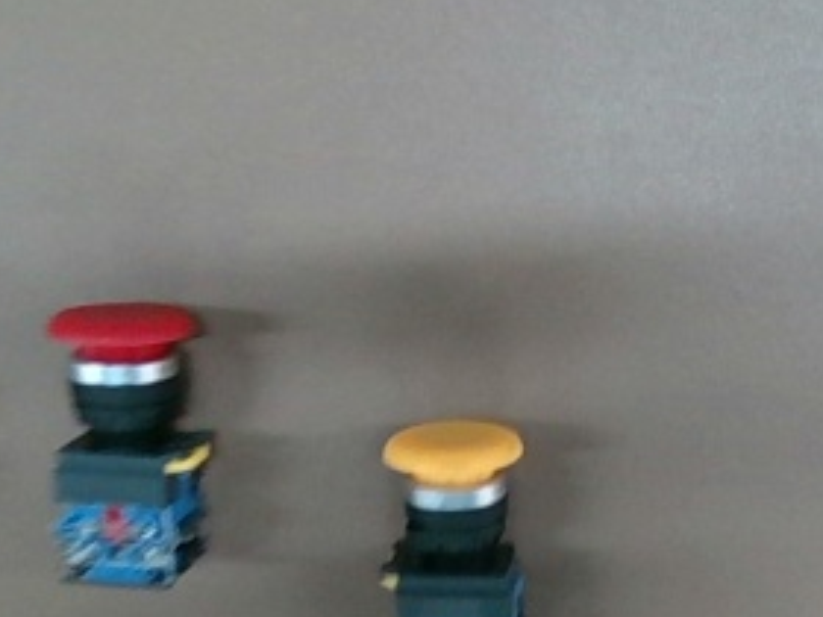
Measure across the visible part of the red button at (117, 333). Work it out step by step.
Real span ≈ 3.9 cm
Endpoints: (48, 333), (198, 333)
Span in pixels = 198 - 48 = 150 px
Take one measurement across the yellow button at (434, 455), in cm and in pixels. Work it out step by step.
Real span ≈ 3.9 cm
Endpoints: (383, 455), (521, 455)
Span in pixels = 521 - 383 = 138 px
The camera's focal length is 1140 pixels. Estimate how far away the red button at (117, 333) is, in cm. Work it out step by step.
Distance = focal length * real span / span in pixels = 1140 * 3.9 / 150 = 29.6 cm
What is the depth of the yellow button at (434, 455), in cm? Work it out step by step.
Distance = focal length * real span / span in pixels = 1140 * 3.9 / 138 = 32.2 cm
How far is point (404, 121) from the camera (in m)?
0.322
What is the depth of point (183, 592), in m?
0.360
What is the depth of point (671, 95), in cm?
31.8
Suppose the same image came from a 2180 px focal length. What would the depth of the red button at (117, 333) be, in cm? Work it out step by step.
Distance = focal length * real span / span in pixels = 2180 * 3.9 / 150 = 56.7 cm
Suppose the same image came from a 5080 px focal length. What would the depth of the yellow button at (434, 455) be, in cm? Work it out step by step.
Distance = focal length * real span / span in pixels = 5080 * 3.9 / 138 = 143.6 cm
